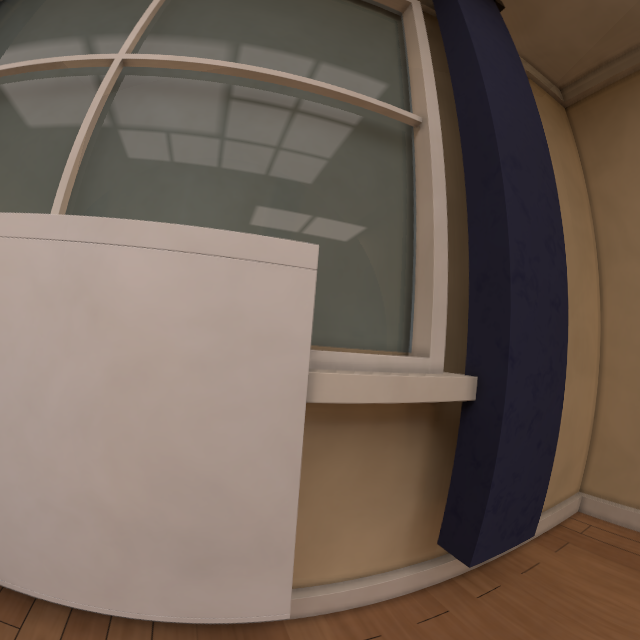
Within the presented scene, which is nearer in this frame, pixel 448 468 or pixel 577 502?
pixel 448 468

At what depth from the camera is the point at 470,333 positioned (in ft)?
2.63

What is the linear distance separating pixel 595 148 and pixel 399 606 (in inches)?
100.21

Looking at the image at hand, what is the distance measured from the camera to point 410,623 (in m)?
0.69

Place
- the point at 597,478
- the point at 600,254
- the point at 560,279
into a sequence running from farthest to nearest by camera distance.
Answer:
the point at 600,254
the point at 597,478
the point at 560,279

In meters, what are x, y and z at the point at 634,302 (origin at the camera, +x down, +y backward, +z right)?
(-0.092, -1.174, 1.662)

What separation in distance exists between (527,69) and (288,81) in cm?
170.0

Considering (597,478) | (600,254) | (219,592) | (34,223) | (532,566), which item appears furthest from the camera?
(600,254)

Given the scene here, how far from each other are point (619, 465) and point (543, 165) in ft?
5.16

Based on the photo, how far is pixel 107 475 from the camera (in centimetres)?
46.1

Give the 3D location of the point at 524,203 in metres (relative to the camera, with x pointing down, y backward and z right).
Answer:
(-0.312, -0.727, 0.548)

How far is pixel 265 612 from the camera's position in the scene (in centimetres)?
53.0

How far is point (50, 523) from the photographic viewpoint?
40.4 cm

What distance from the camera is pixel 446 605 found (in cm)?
75.4

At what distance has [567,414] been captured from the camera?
4.017 feet

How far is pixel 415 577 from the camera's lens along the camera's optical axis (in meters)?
0.85

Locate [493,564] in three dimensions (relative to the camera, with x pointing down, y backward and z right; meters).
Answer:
(1.000, -0.953, 0.710)

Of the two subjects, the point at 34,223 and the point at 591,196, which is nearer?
the point at 34,223

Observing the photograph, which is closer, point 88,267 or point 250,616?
point 88,267

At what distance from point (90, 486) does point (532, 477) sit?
1042 millimetres

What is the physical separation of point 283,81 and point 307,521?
124.3 cm

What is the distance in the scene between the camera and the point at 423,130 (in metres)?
0.89

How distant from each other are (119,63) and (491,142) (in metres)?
1.06
